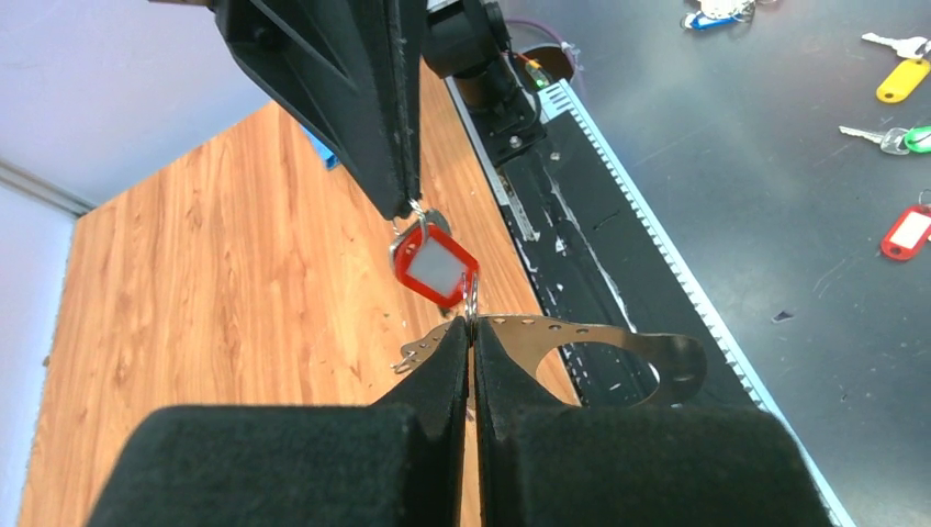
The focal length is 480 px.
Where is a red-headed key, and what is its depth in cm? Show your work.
Pixel: (435, 266)
Edges: (417, 292), (450, 236)
Apparent span = √((450 − 417)² + (292 − 236)²) = 65 px
Real span ≈ 2.2 cm
Depth = focal length × real span ÷ apparent span = 480 × 2.2 ÷ 65 = 16.2 cm
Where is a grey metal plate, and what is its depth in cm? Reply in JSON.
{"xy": [777, 197], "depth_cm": 40.8}
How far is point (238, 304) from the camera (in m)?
0.601
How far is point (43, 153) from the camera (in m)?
0.782
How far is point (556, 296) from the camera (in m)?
0.449
